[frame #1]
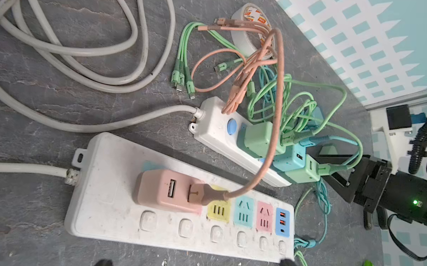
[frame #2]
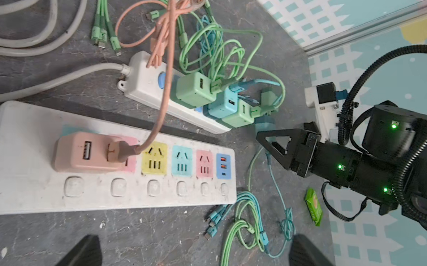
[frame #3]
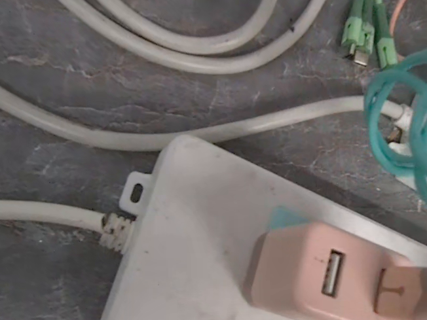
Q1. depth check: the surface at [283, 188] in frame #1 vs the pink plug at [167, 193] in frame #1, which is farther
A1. the surface at [283, 188] in frame #1

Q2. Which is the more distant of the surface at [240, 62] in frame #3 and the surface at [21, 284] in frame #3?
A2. the surface at [240, 62] in frame #3

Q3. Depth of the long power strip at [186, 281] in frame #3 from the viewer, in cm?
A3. 15.1 cm

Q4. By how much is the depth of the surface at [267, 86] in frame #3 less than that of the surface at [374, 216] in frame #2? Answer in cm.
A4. 53.8 cm

